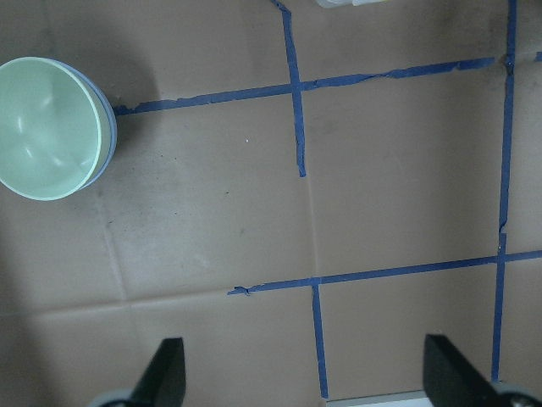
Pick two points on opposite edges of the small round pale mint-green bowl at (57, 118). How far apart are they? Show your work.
Real size ≈ 13.5 cm
Opposite edges: (58, 61), (58, 198)
Size in the image = 198 - 61 = 137 px
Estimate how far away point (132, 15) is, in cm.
40.9
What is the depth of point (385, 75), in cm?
42.8
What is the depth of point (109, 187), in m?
0.461
